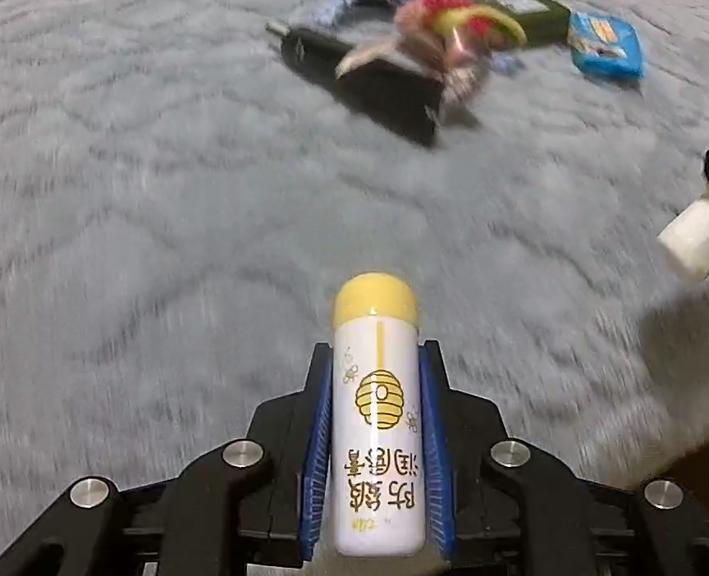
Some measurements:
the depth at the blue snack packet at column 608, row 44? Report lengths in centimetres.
27.2 centimetres

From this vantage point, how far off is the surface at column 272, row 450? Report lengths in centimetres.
8.4 centimetres

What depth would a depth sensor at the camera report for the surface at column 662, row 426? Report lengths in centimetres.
17.5 centimetres

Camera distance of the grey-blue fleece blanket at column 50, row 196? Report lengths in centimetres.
18.8 centimetres

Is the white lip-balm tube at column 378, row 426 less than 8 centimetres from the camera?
no

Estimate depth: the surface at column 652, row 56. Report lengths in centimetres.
30.2 centimetres

